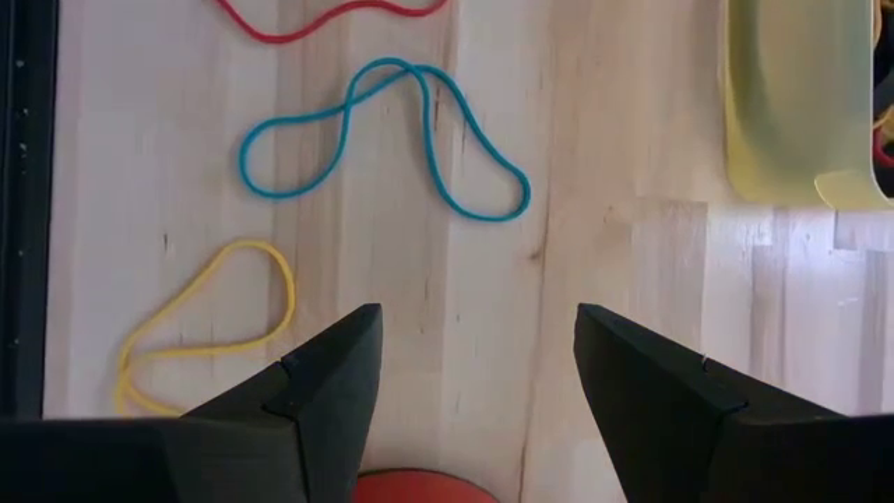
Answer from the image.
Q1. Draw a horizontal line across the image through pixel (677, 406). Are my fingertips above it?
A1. yes

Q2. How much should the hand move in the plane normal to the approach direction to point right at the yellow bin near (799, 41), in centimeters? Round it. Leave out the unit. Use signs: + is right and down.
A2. [14, -7]

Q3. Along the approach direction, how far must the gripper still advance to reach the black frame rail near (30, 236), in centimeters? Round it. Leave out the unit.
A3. 4

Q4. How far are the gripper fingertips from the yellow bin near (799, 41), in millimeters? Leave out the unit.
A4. 195

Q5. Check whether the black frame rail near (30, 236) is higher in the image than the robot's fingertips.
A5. yes

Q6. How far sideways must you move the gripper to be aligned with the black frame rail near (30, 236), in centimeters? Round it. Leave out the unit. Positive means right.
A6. -15

